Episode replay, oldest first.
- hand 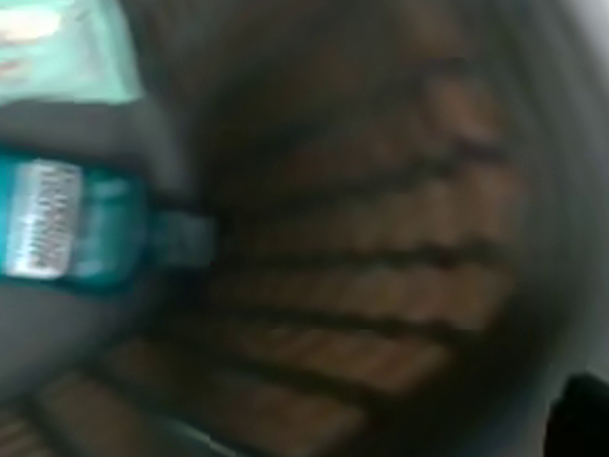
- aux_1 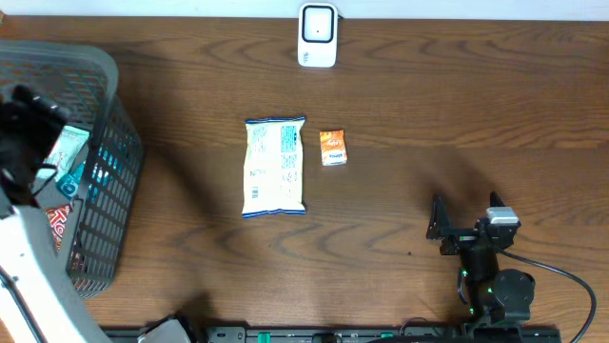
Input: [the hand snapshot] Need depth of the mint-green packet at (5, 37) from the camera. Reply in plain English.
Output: The depth is 34.1 cm.
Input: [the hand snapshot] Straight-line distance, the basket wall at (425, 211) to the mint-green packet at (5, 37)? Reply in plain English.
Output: That's roughly 23.4 cm.
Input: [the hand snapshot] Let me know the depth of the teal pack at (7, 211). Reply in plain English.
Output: Approximately 32.1 cm.
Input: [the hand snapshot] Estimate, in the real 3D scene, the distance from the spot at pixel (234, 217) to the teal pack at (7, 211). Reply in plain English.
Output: Roughly 12.2 cm.
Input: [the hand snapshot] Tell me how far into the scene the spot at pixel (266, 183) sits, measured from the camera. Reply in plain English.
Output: It's 35.4 cm away.
